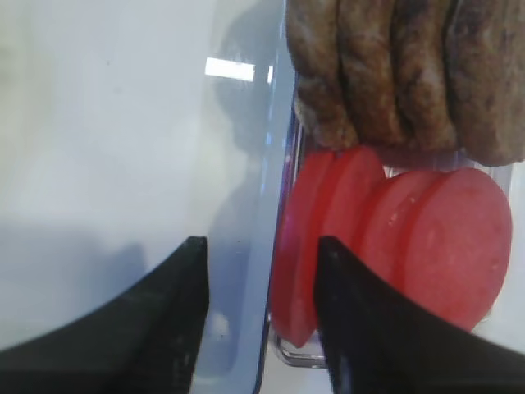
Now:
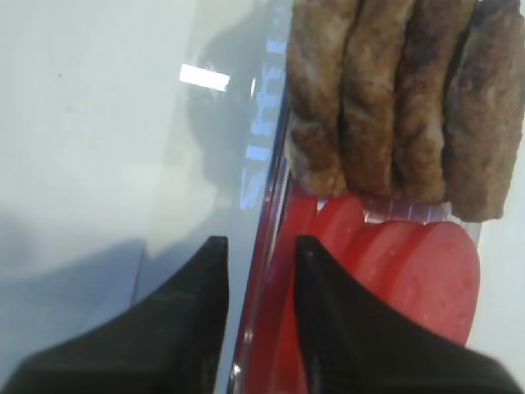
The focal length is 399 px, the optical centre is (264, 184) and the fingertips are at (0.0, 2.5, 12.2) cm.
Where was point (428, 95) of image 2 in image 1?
[421, 43]
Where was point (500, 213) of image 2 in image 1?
[522, 155]
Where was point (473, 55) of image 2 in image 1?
[468, 2]
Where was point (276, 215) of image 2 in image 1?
[292, 166]
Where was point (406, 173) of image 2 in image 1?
[413, 120]
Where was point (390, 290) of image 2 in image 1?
[411, 233]
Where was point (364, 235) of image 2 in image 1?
[382, 184]
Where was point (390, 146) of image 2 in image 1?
[390, 94]
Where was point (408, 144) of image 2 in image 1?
[408, 90]
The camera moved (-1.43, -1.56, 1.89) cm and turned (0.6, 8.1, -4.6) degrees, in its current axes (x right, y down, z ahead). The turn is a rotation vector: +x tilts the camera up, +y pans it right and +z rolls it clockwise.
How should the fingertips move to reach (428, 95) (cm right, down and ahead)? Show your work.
Match in image 1: (421, 43)
Lens distortion: small
Without the rotation = (421, 43) rotated by (-0.6, -8.1, 4.6) degrees = (368, 64)
Parallax in x = 368 - 428 = -60 px
Pixels from centre = 368 - 264 = 104 px
Depth = (focal length * move right - pixels from centre * move ahead) / parallax = (399 * (-1.43) - 104 * 1.89) / (-60) = (-570.57 - 196.56) / (-60) = -767.13 / (-60) = 12.8 cm
Right of the camera = (x - centre x) * depth / focal length = (428 - 264) * 12.8 / 399 = 5.3 cm
Down from the camera = (y - centre y) * depth / focal length = (95 - 184) * 12.8 / 399 = -2.9 cm
Offset = (right, down, depth) - fingertips = (5.3, -2.9, 12.8) - (0.0, 2.5, 12.2) = (5.3, -5.4, 0.6) cm
Between the fingers? no
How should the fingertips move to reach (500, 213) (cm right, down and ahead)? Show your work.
Match in image 1: (522, 155)
Lens distortion: small
Without the rotation = (522, 155) rotated by (-0.6, -8.1, 4.6) degrees = (449, 178)
Parallax in x = 449 - 500 = -51 px
Pixels from centre = 449 - 264 = 185 px
Depth = (focal length * move right - pixels from centre * move ahead) / parallax = (399 * (-1.43) - 185 * 1.89) / (-51) = (-570.57 - 349.65) / (-51) = -920.22 / (-51) = 18.0 cm
Right of the camera = (x - centre x) * depth / focal length = (500 - 264) * 18.0 / 399 = 10.6 cm
Down from the camera = (y - centre y) * depth / focal length = (213 - 184) * 18.0 / 399 = 1.3 cm
Offset = (right, down, depth) - fingertips = (10.6, 1.3, 18.0) - (0.0, 2.5, 12.2) = (10.6, -1.2, 5.8) cm
Between the fingers? no
